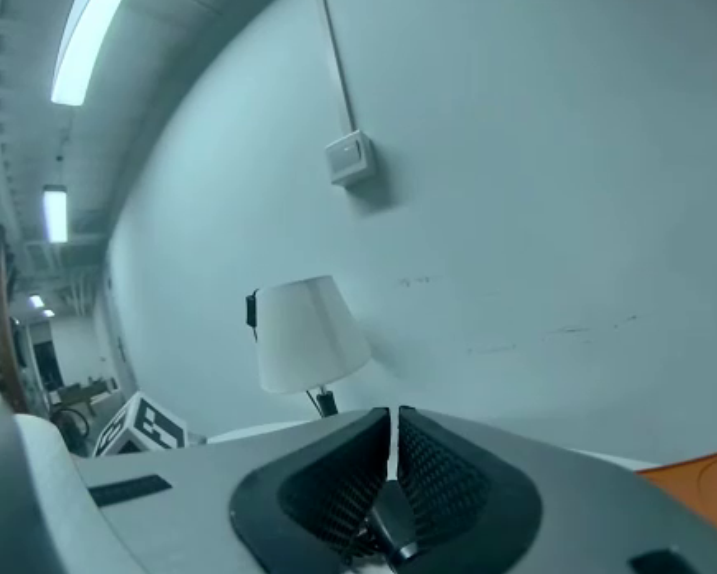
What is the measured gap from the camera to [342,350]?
1.304ft

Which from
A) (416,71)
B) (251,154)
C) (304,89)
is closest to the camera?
(416,71)

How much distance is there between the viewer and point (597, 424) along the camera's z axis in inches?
12.05

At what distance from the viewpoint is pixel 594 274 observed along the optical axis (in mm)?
297

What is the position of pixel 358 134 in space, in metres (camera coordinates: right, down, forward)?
(-0.007, -0.290, 0.432)

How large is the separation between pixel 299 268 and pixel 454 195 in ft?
1.29

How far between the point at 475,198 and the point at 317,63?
543mm

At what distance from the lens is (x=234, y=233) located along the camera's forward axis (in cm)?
74.4

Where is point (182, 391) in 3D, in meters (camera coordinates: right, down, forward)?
(-1.028, 0.597, 1.263)

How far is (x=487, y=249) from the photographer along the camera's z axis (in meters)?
0.39

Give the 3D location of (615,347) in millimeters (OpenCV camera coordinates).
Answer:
(429, 108, 286)

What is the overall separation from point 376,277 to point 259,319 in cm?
23.4

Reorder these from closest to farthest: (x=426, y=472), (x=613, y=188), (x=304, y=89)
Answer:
1. (x=426, y=472)
2. (x=613, y=188)
3. (x=304, y=89)

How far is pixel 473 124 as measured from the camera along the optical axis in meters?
0.36

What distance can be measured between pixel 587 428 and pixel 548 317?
0.25m

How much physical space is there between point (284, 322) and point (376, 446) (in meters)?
0.33

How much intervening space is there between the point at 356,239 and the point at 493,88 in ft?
1.30

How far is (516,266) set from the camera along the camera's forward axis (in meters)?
0.36

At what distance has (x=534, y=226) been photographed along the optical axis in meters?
0.34

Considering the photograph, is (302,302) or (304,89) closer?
(302,302)

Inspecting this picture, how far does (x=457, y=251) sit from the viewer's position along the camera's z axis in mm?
413

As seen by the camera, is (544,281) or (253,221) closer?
(544,281)

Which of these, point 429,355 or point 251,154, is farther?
point 251,154
